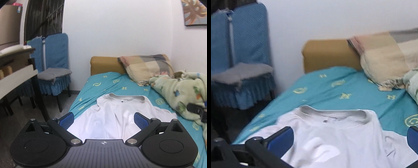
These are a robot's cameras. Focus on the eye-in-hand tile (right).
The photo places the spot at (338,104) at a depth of 71 cm.
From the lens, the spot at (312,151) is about 44 cm away.
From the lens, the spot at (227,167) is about 6 cm away.
